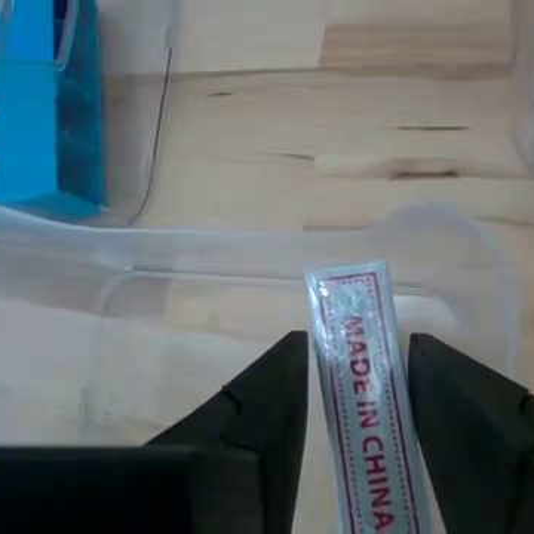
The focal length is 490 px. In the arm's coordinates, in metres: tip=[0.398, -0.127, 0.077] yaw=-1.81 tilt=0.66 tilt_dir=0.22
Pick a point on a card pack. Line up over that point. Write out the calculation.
Card pack: at (358, 389)
Where the gripper would land: (360, 351)
Gap right in the image ≈ 0.001 m
Gap up in the image ≈ -0.008 m
Image right, in the arm's axes = (cos(yaw), sin(yaw)) = (cos(-1.81), sin(-1.81)) = (-0.237, -0.972)
Image up, in the arm's axes = (-sin(yaw), cos(yaw)) = (0.972, -0.237)
Move = gap right * image right + gap up * image up = 0.001 * (-0.237, -0.972) + (-0.008) * (0.972, -0.237) = (-0.008, 0.001) m
New position = tip + move = (0.398, -0.127) + (-0.008, 0.001) = (0.390, -0.126) m
Distance to move = sqrt((-0.008)^2 + 0.001^2) = 0.008 m
Lined up already (within 0.02 m)? 0.008 < 0.02, so yes
